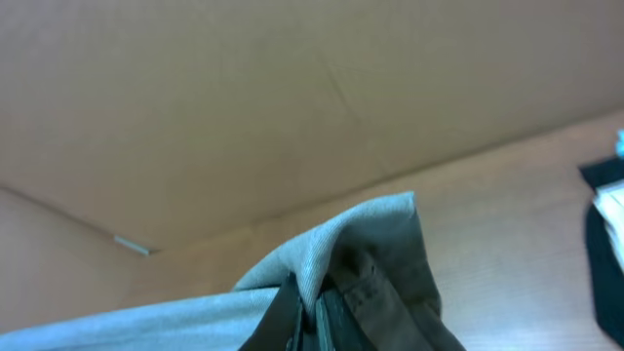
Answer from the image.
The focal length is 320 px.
- How far does the camera sit from the point at (282, 161)? Roughly is fine.
- 76 centimetres
- Estimate how far from the lens the point at (206, 257) is. Roughly is fine.
- 97 centimetres
- In the actual world, the point at (161, 123) is how far from the point at (197, 75)? Roughly is fine.
- 15 centimetres
- How far is the point at (567, 254) from me, looking through this camera? Roughly is fine.
- 51 centimetres
- From where the camera sits, does the point at (443, 208) lie nearer than the point at (197, 75)?
- no
